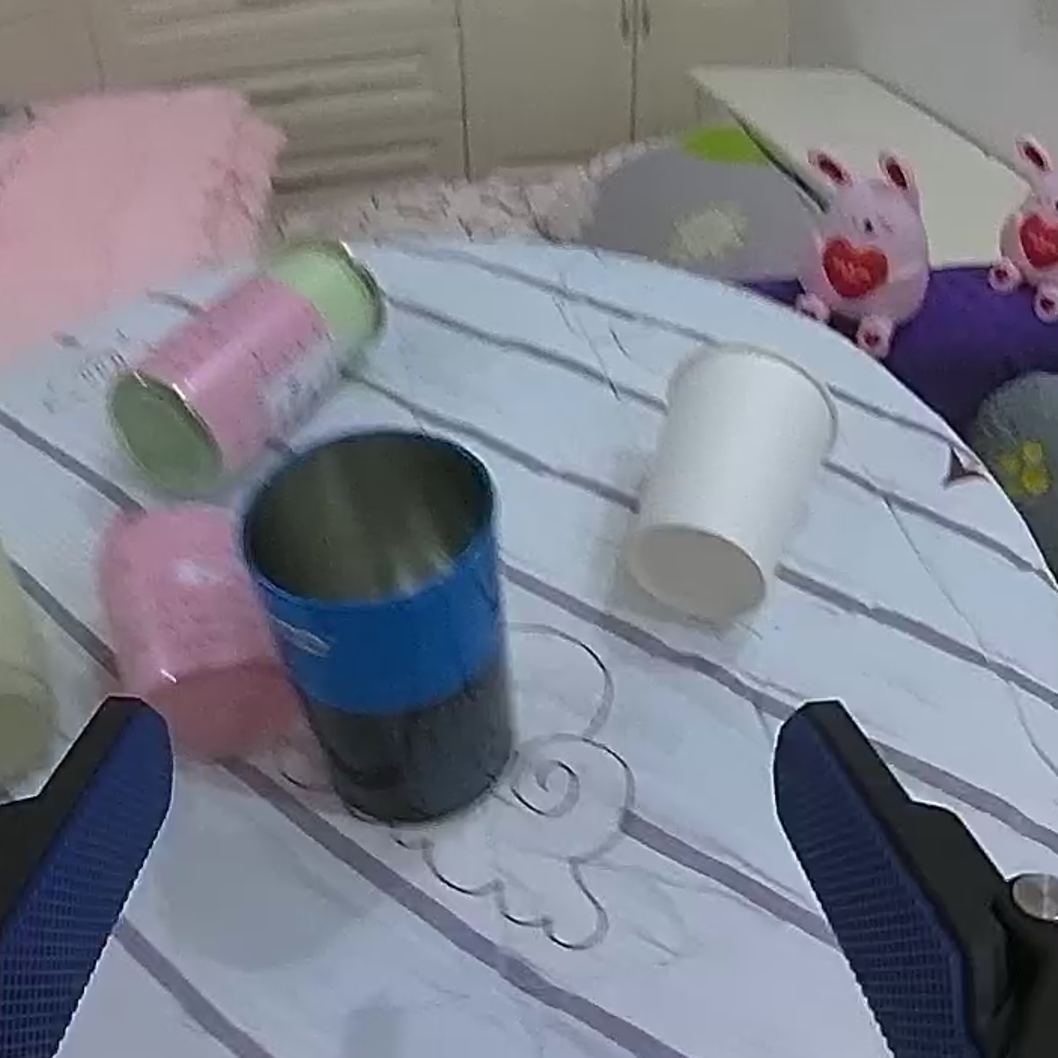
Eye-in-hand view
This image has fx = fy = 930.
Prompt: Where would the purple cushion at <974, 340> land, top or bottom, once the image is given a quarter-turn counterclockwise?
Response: top

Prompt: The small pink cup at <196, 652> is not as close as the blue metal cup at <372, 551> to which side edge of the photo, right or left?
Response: right

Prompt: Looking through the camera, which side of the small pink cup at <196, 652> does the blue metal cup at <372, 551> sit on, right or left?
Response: right

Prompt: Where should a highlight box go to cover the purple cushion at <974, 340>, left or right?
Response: right

